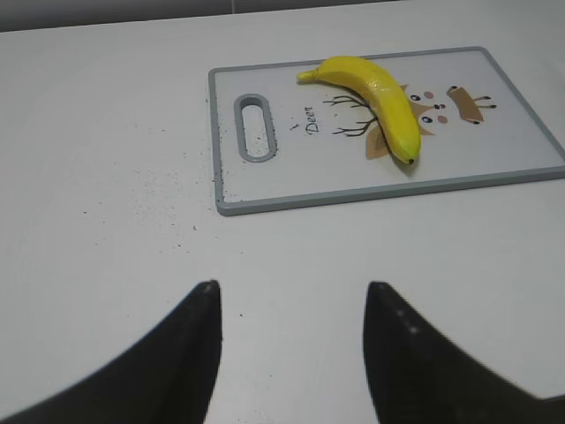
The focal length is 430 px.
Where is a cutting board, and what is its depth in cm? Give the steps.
Position in the image: (295, 145)
Edges: (212, 142), (535, 114)
Size in pixels = sqrt((535 - 212)^2 + (142 - 114)^2) = 324 px
Real size ≈ 35.3 cm
Distance from the camera = focal length * real size / size in pixels = 430 * 35.3 / 324 = 46.8 cm
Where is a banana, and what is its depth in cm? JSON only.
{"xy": [357, 74], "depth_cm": 48.5}
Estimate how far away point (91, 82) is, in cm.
55.1
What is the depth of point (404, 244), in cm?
38.5
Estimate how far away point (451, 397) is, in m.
0.07
